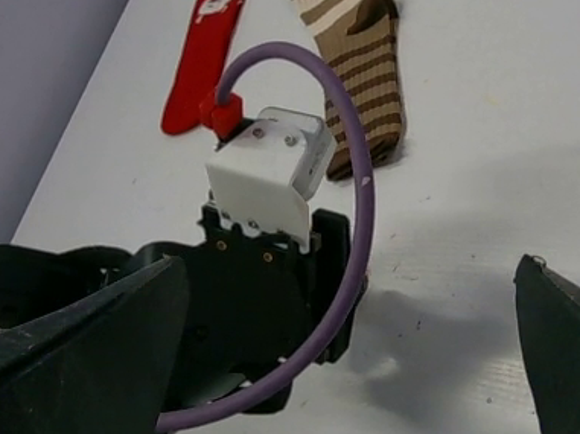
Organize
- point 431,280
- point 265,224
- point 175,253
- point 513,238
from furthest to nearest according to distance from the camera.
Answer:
point 431,280, point 513,238, point 265,224, point 175,253

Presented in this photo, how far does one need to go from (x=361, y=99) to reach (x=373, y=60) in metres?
0.045

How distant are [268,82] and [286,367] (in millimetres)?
471

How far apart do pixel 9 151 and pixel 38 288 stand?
70.5cm

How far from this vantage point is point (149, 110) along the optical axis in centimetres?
78.9

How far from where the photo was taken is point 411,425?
39.9 centimetres

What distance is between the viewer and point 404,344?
42.8cm

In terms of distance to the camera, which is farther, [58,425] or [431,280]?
[431,280]

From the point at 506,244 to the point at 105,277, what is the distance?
26.5cm

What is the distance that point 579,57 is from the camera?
1.425ft

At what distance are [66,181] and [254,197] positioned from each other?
594mm

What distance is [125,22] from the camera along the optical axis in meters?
0.956

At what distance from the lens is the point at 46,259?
11.29 inches

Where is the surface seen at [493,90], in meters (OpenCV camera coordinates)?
(0.167, -0.104, 0.471)

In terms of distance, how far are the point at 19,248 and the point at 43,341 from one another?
8.15 inches

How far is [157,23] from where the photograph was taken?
88.8 centimetres

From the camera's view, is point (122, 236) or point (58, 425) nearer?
point (58, 425)

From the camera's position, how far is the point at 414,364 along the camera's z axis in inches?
16.39

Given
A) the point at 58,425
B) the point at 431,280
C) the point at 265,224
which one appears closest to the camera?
the point at 58,425

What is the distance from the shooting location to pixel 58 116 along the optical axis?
3.125 feet

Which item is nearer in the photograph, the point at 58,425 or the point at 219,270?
the point at 58,425

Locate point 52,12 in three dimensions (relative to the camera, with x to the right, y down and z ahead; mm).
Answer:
(-357, -310, 947)

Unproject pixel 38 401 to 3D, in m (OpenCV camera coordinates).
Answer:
(-0.035, 0.026, 0.090)
